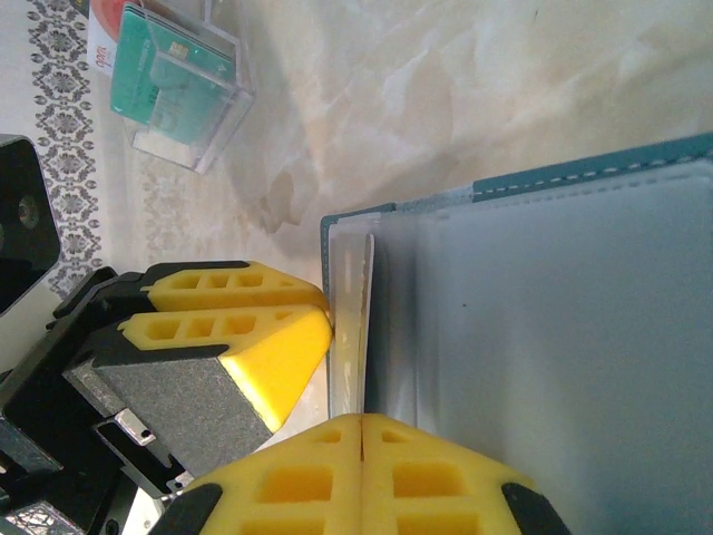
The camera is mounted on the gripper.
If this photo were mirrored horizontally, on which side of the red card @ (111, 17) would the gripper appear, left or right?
Left
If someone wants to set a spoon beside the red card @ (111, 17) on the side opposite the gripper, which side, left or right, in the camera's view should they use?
Left
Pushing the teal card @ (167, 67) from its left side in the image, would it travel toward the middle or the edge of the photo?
The middle
